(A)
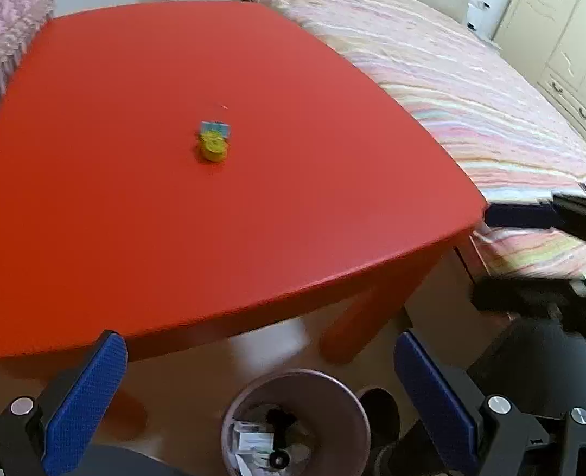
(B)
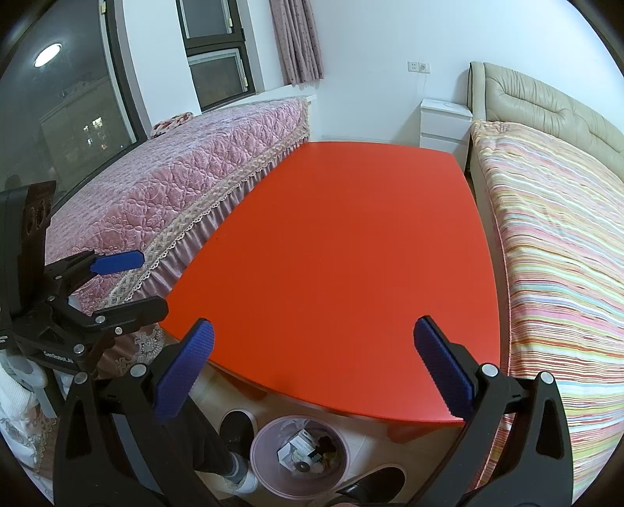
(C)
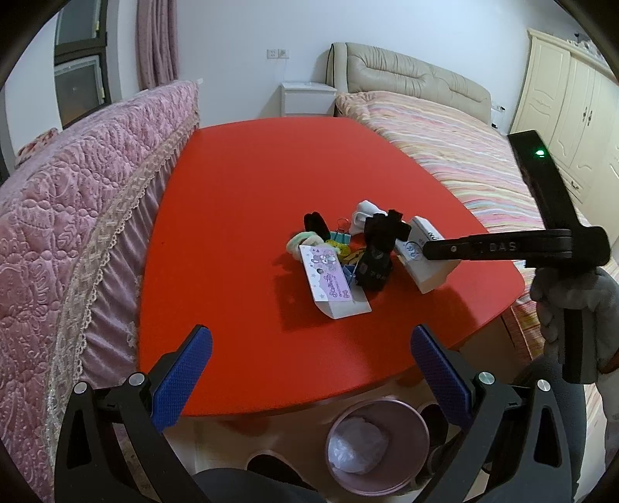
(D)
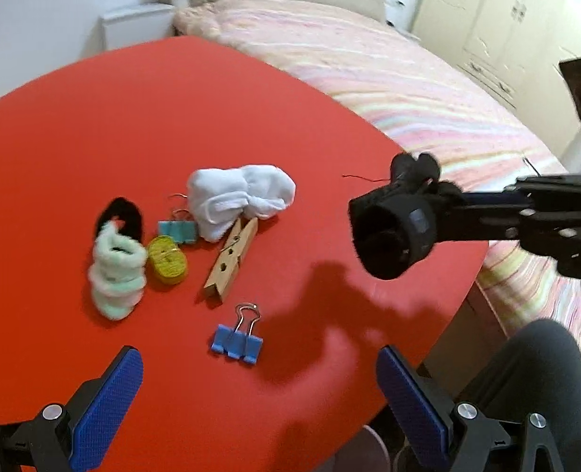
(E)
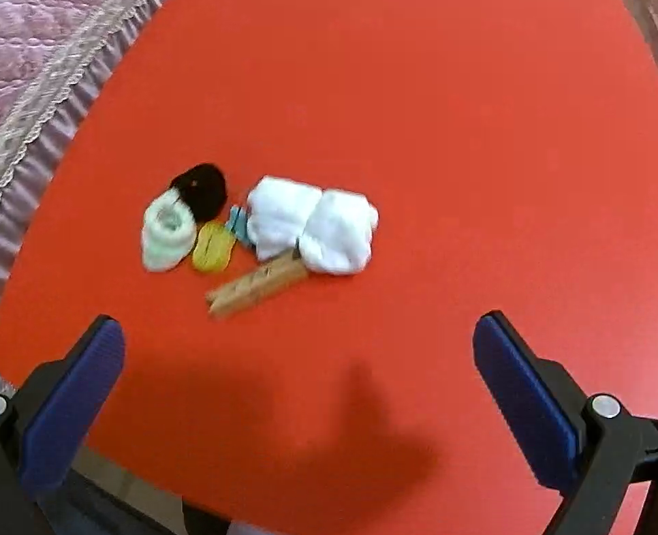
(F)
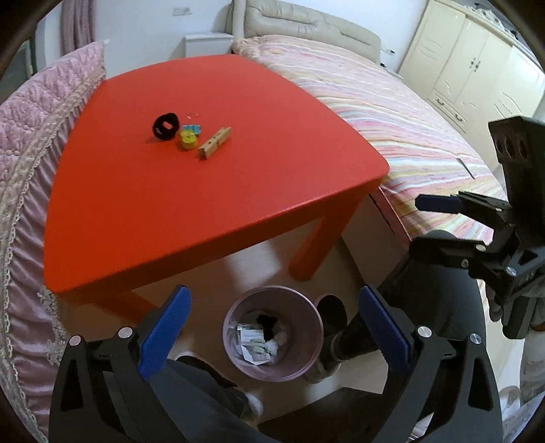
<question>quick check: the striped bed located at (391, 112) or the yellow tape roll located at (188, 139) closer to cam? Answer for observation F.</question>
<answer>The nearer one is the yellow tape roll.</answer>
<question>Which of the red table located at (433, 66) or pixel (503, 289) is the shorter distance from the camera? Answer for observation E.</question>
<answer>Pixel (503, 289), it seems.</answer>
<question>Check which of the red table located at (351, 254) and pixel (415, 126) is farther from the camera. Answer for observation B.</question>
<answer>That's pixel (415, 126).</answer>
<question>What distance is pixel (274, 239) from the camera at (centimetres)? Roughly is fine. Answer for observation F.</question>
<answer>Somewhere near 74 centimeters.</answer>
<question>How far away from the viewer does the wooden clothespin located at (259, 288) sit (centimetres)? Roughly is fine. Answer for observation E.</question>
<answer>Roughly 23 centimeters.</answer>
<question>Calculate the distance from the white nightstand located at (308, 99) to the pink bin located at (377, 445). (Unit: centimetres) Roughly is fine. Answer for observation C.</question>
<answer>Straight line: 176 centimeters.</answer>
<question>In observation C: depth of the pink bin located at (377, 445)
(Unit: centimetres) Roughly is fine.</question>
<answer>The pink bin located at (377, 445) sits about 45 centimeters away.</answer>
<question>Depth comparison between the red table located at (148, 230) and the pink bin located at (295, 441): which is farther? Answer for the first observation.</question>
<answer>The pink bin.</answer>
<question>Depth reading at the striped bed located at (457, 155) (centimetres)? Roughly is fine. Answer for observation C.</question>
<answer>It's roughly 77 centimeters from the lens.</answer>
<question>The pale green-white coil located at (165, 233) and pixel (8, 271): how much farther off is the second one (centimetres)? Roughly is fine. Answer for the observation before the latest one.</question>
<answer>by 13 centimeters</answer>
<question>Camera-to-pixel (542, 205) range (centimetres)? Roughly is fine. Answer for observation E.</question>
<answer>Roughly 21 centimeters from the viewpoint.</answer>
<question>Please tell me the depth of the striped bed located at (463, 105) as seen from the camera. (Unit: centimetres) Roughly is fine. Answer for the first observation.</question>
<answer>It's about 71 centimeters away.</answer>
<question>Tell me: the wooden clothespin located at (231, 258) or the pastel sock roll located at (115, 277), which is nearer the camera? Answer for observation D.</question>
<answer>That's the pastel sock roll.</answer>
